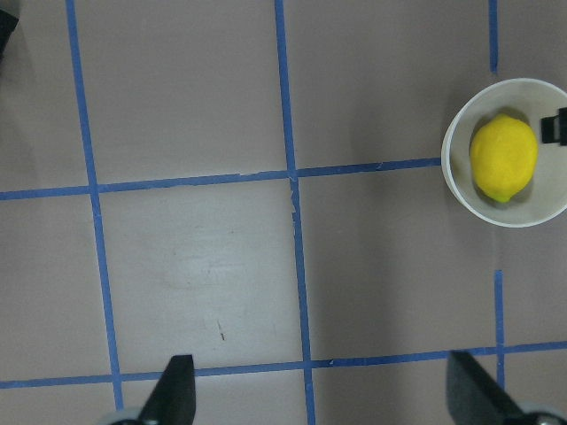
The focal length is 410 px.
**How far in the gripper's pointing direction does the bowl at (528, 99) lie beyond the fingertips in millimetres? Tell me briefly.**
Roughly 293 mm.

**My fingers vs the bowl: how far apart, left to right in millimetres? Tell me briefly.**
Maybe 247 mm right.

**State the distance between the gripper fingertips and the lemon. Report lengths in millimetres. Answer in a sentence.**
I'd put it at 367 mm.

